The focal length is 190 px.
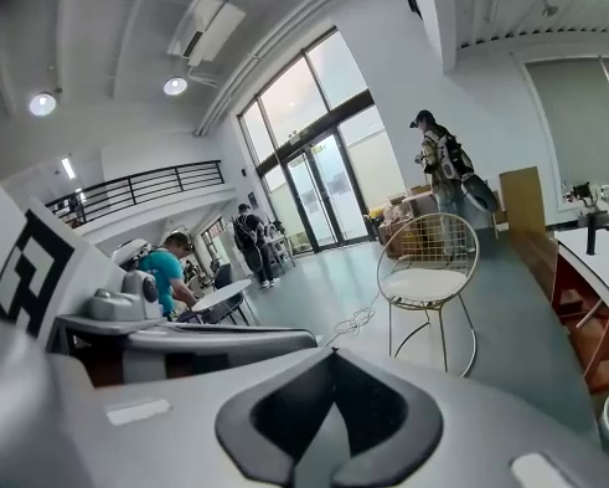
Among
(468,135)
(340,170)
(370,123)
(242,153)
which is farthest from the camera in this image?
(242,153)

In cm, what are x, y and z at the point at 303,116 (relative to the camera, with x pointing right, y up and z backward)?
(-9.9, 276.8, -373.3)

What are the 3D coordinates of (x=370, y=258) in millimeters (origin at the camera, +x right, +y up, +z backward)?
(992, -219, -2714)

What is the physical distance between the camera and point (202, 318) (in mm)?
1716

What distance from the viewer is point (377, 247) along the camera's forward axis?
3.102 metres

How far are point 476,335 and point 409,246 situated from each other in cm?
159.4

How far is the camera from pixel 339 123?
3.286m

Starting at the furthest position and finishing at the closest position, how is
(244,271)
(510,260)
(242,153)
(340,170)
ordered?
(244,271), (242,153), (340,170), (510,260)

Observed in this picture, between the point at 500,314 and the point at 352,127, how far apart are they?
3.603 metres

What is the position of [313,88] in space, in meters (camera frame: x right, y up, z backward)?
(0.072, 3.220, -3.365)

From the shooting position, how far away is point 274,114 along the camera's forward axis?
4.183 m

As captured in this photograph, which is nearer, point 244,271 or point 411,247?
point 411,247

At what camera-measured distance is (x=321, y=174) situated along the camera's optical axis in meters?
3.915

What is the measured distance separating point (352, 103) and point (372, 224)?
2259mm

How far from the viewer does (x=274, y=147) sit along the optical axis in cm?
442.7

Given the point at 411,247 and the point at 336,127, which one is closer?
the point at 411,247

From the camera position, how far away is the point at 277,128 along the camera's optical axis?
4.279 m

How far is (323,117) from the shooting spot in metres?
3.403

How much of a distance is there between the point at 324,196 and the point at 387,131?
1.845 metres

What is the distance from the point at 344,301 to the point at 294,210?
327.3cm

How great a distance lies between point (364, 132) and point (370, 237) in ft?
6.628

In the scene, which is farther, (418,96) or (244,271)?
(244,271)

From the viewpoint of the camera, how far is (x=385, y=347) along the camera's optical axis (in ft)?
3.339
